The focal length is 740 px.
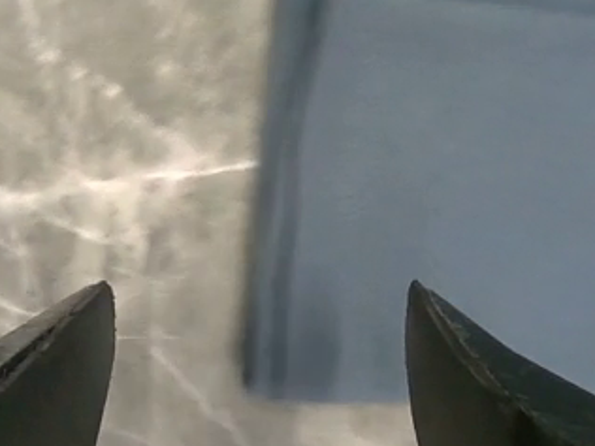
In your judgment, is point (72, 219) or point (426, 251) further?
point (426, 251)

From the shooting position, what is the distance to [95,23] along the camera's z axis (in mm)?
175

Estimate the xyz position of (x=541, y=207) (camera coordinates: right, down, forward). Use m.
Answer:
(0.068, -0.004, 0.207)

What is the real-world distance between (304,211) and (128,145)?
4.8 centimetres

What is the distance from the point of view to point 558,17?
0.646 ft

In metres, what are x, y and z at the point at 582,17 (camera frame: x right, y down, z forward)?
(0.076, -0.055, 0.198)

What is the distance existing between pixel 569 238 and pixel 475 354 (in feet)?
0.39

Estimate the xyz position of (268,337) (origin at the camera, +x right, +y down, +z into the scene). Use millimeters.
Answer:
(-8, 31, 199)

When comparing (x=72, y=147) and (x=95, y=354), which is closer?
(x=95, y=354)

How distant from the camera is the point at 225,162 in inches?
7.39

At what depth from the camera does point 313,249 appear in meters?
0.20

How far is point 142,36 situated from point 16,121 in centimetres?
3.7

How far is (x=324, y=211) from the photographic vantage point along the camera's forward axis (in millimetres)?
195

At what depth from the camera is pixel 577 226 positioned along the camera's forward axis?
0.21m

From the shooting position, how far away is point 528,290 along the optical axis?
212mm

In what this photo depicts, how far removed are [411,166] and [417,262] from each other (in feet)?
0.09

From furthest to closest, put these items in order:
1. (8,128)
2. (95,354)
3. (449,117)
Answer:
(449,117), (8,128), (95,354)

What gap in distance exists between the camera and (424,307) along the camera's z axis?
0.14m

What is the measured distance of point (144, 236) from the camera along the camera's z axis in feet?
0.61

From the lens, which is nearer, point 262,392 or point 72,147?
point 72,147

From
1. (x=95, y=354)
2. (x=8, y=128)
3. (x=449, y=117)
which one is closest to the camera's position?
(x=95, y=354)

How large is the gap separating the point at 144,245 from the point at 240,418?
0.06 m
